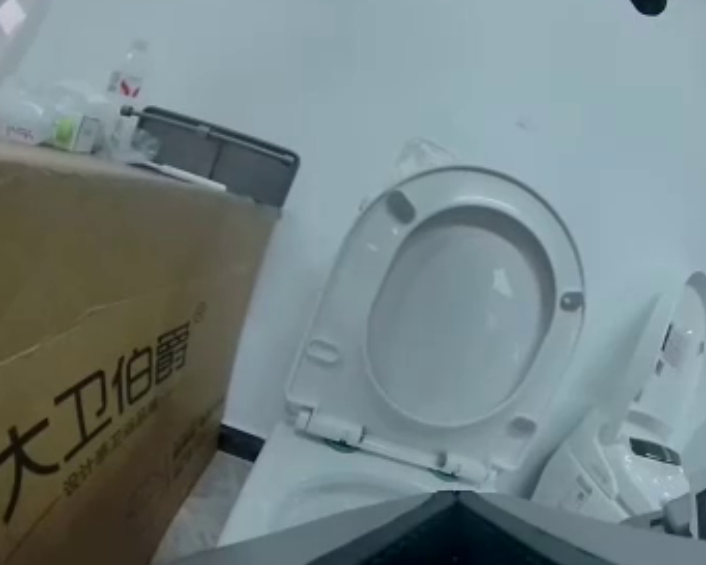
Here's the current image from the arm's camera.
1. I'd like the distance from the camera to pixel <253, 429>.
Roughly 781 mm from the viewpoint.
2. Say how far pixel <427, 87> is from the lid located at <452, 313>.
It's about 529 mm.
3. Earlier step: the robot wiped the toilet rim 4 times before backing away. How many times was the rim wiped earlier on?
4 times
4. How far away from the viewer does pixel <659, 437> sit?
About 522 mm from the camera.
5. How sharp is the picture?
Somewhat soft and blurry
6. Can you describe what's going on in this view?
A white toilet stands against a pale wall, with a big brown cardboard box printed with Chinese characters to its left. A plastic bottle, a grey container and some other small items sit on top of the box. Another white toilet-like fixture is partly visible on the right, and dark gripper parts show along the bottom edge.
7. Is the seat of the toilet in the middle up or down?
The seat is raised up.
8. Depth difference? pixel <185, 160> vs. the lid located at <452, 313>.
I'd say 104 mm.
